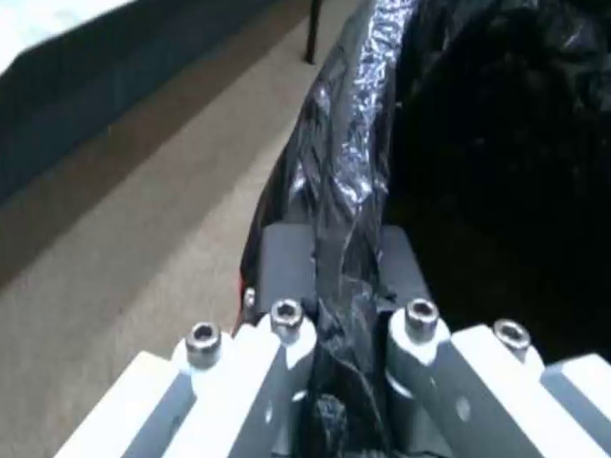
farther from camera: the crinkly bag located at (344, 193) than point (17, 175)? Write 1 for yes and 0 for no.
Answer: 0
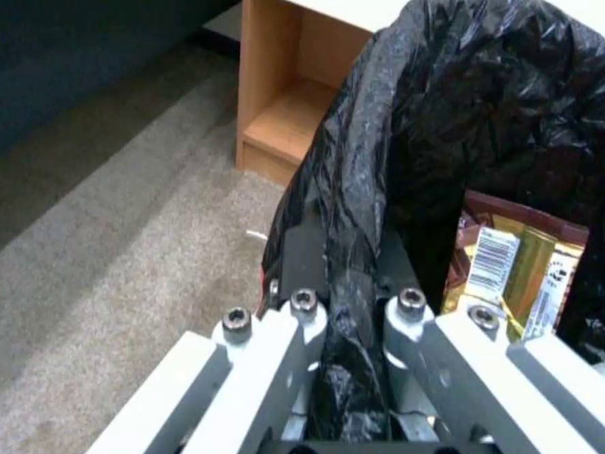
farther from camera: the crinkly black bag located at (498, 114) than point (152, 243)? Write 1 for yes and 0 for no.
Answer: 0
